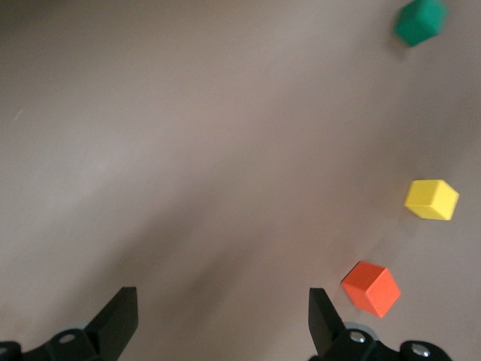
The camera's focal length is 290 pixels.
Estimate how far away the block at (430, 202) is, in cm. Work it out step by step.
True span ≈ 6.9 cm
Edge pixels: (425, 218), (438, 179)
Span in pixels = √((438 - 425)² + (218 - 179)²) = 41 px
Depth = focal length · true span / span in pixels = 290 · 6.9 / 41 = 48.8 cm
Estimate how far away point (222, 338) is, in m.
0.355
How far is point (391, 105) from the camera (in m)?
0.488
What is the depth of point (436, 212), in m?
0.451
